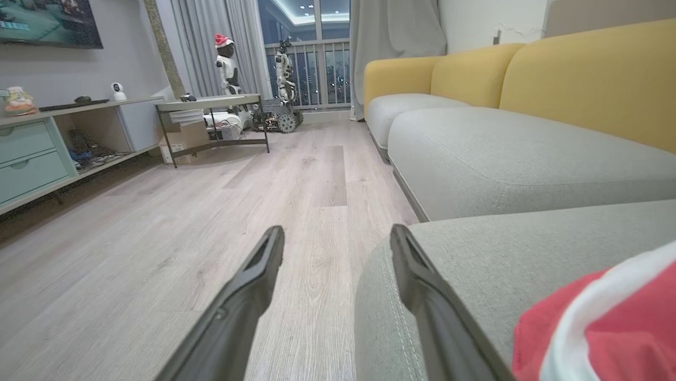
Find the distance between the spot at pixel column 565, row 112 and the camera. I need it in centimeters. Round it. around 102cm
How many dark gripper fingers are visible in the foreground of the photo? Two gripper fingers
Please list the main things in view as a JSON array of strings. ["sofa", "table", "cabinet", "television", "curtains", "window", "robots", "wooden floor", "gripper", "red and white fabric"]
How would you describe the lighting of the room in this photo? The room is brightly and fairly evenly lit.
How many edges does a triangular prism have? A triangular prism has nine edges.
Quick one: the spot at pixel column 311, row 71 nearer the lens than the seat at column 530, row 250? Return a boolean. false
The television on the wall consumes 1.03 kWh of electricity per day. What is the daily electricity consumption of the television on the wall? The television consumes 1.03 kWh of electricity per day.
